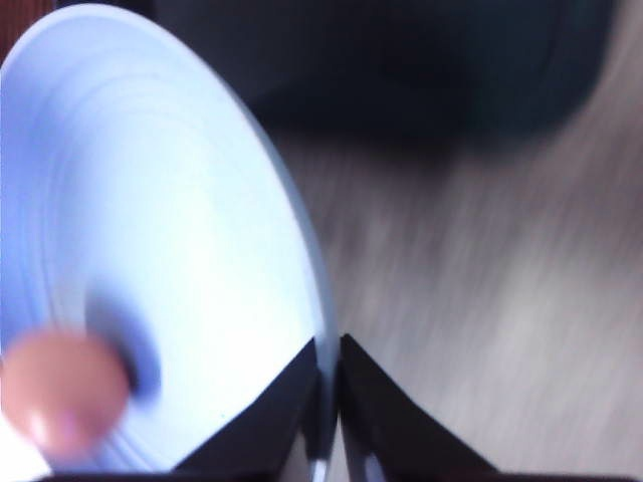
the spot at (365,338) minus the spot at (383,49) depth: 2.9 cm.
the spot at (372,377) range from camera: 9.7 cm.
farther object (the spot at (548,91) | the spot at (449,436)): The spot at (548,91).
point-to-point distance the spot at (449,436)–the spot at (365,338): 11.0 cm.
